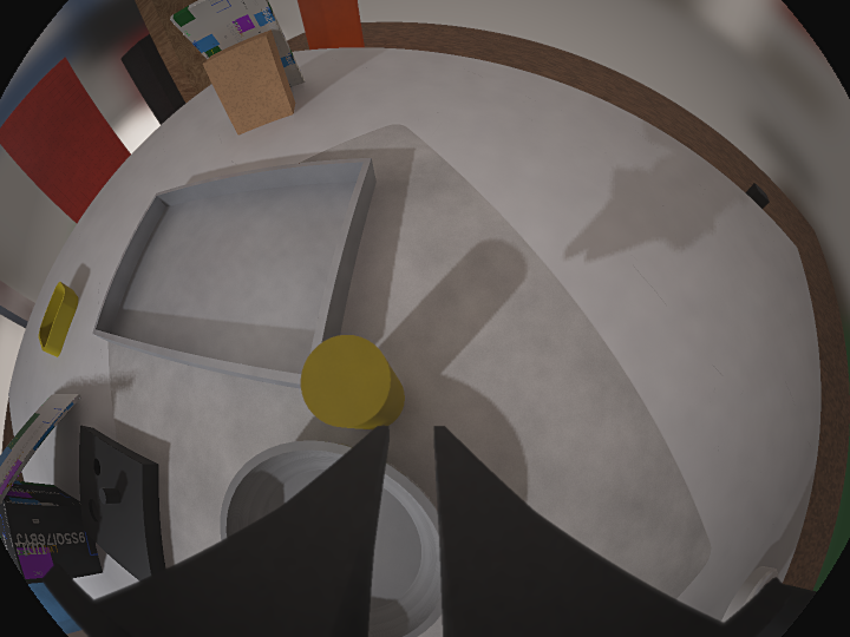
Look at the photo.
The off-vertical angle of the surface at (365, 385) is 90 deg.
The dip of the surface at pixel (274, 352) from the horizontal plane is 0 deg.
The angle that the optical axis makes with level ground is 68 deg.
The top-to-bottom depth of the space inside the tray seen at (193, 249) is 0.02 meters.
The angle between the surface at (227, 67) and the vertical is 0 deg.
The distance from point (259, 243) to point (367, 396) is 0.17 meters.
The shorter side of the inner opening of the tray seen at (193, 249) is 0.16 meters.
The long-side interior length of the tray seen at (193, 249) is 0.26 meters.
